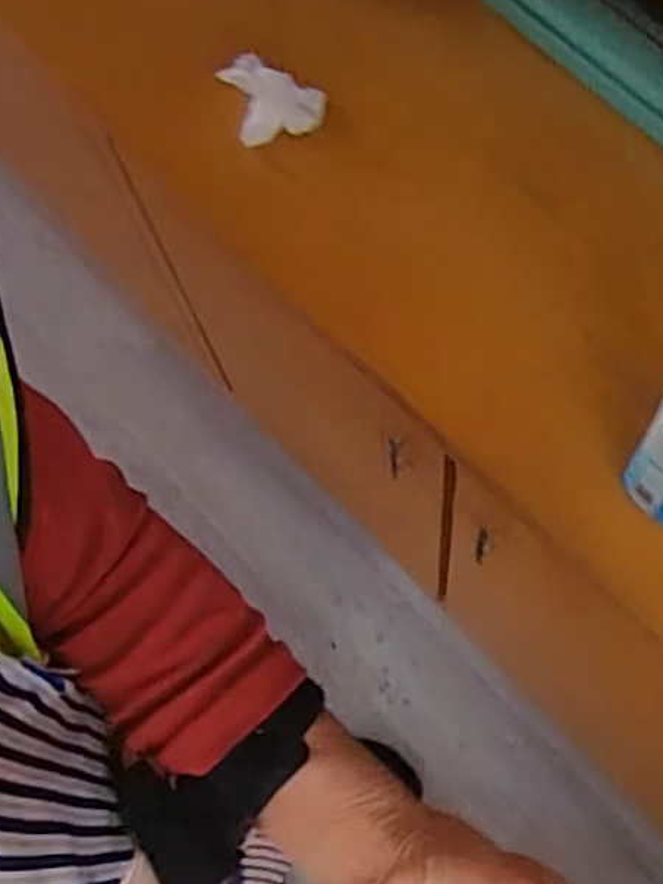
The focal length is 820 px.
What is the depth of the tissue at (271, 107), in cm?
72.6
